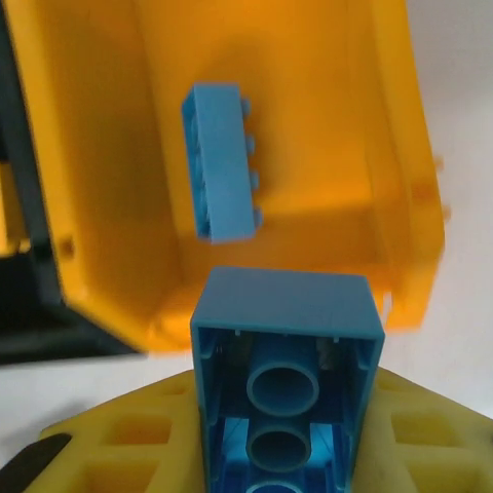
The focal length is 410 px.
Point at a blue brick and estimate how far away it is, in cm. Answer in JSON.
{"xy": [287, 343], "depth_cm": 7.4}
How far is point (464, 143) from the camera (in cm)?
18.2
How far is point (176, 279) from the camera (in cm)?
19.7
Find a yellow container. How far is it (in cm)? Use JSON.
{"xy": [348, 199], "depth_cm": 19.0}
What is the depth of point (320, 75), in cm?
18.5
